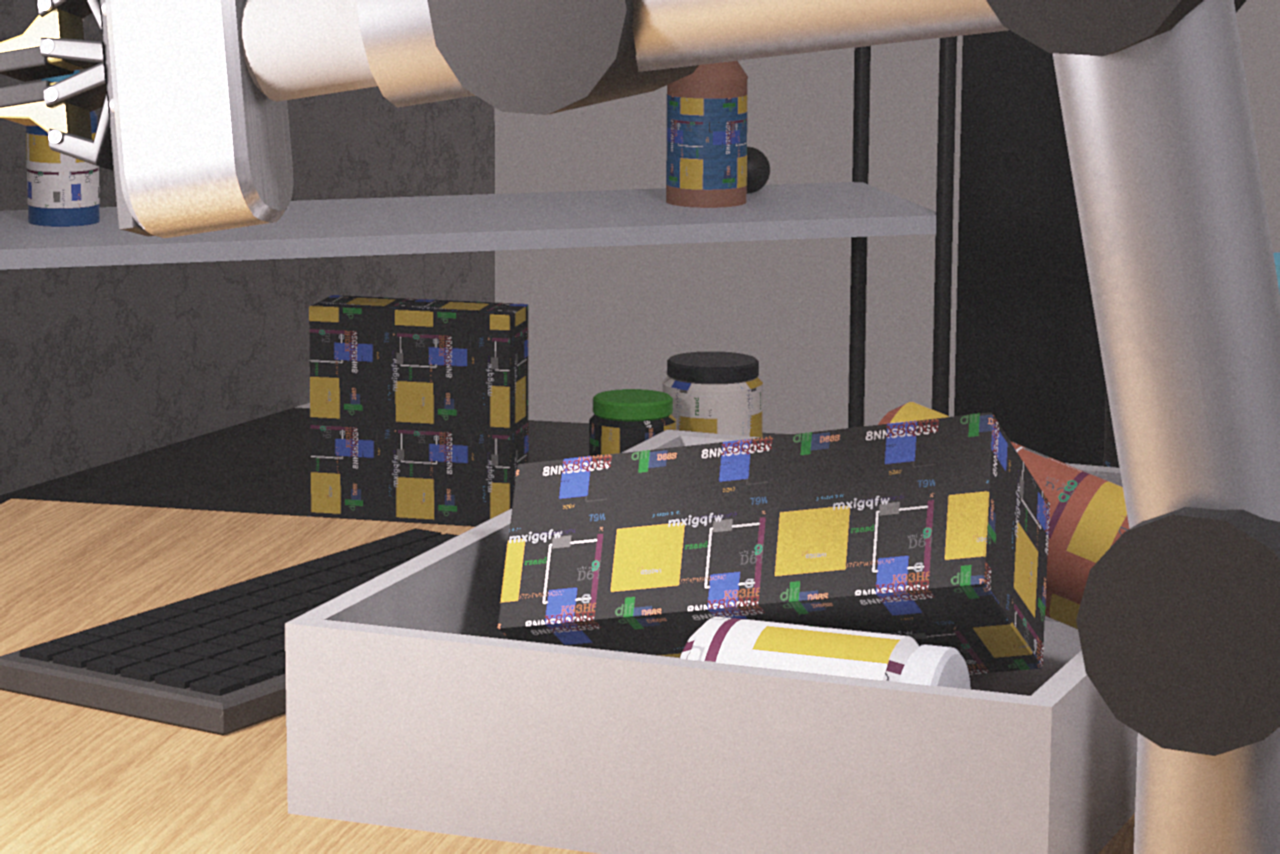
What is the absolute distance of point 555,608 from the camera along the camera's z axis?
151.9cm

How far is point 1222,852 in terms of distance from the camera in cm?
115.6

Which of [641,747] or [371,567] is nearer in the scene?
[641,747]

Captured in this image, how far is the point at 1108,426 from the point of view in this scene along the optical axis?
69.77 inches

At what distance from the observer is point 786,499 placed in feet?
4.926

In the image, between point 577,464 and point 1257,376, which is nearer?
point 1257,376

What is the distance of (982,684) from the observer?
5.339 feet

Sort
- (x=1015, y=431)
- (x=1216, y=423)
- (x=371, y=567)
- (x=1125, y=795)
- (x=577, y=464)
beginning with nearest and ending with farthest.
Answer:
(x=1216, y=423)
(x=1125, y=795)
(x=577, y=464)
(x=371, y=567)
(x=1015, y=431)

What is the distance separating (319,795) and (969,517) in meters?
0.272

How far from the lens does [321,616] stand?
1.446 m

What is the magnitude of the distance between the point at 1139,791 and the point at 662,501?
0.385 metres

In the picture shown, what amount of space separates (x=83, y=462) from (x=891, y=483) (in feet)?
15.073

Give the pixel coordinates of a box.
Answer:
(787,541)

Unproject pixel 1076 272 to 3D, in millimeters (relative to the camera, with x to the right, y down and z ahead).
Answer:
(500, -177, 4338)

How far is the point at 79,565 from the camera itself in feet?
6.047

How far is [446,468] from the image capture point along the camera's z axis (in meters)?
3.055

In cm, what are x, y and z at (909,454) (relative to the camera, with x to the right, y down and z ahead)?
(10.6, 1.1, 148.9)

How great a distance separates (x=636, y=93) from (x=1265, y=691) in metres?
0.319
